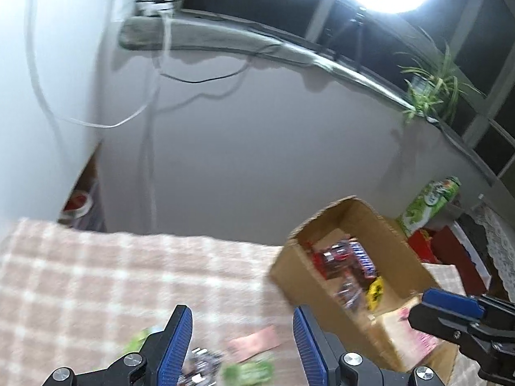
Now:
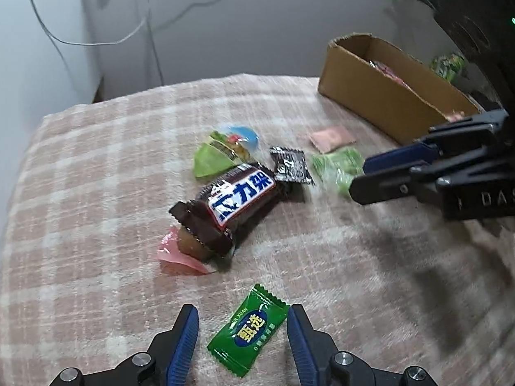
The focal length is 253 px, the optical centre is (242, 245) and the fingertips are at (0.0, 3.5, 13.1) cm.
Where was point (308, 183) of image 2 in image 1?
out of view
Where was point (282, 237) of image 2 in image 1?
out of view
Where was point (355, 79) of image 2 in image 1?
[301, 284]
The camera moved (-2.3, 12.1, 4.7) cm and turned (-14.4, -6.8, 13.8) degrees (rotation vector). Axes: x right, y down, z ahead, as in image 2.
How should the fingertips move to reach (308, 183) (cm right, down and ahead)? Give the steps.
Match in image 1: out of view, so can't triangulate
Depth: about 16.1 cm
Right of the camera: about 4.4 cm
Down from the camera: about -4.2 cm
From the fingertips = (right, down, depth) - fingertips = (4.4, -4.2, 16.1) - (0.0, 3.5, 13.1) = (4.4, -7.7, 3.0) cm
Between the fingers? no
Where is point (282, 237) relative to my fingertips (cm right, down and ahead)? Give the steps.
Match in image 1: out of view, so can't triangulate
Depth: about 15.8 cm
Right of the camera = (x - centre x) * depth / focal length = (282 - 242) * 15.8 / 253 = 2.5 cm
Down from the camera = (y - centre y) * depth / focal length = (237 - 245) * 15.8 / 253 = -0.5 cm
From the fingertips = (right, down, depth) - fingertips = (2.5, -0.5, 15.8) - (0.0, 3.5, 13.1) = (2.5, -4.0, 2.7) cm
Between the fingers? no
